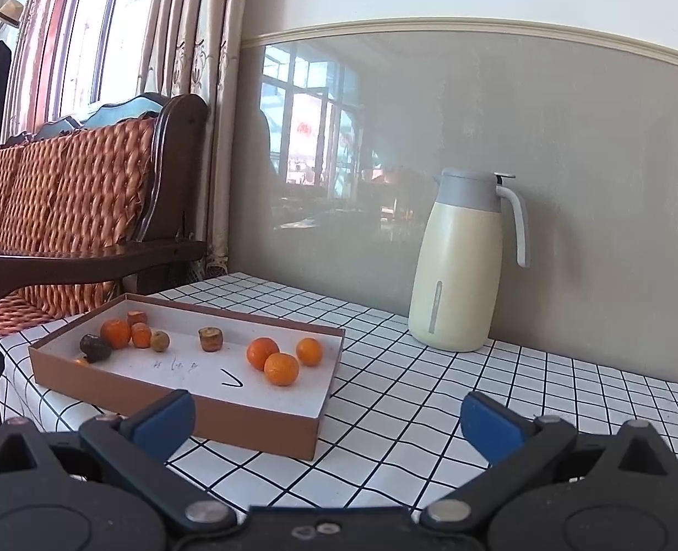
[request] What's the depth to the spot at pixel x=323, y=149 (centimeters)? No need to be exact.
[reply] The camera is 83 centimeters from the spot at pixel x=323, y=149.
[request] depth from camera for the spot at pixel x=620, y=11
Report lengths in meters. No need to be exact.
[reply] Roughly 0.50 meters from the viewpoint.
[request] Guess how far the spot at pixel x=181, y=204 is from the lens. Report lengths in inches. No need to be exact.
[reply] That's 35 inches.
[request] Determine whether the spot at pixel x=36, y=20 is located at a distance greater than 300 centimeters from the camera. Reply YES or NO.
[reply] NO
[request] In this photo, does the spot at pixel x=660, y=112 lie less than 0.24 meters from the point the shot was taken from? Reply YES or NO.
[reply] NO
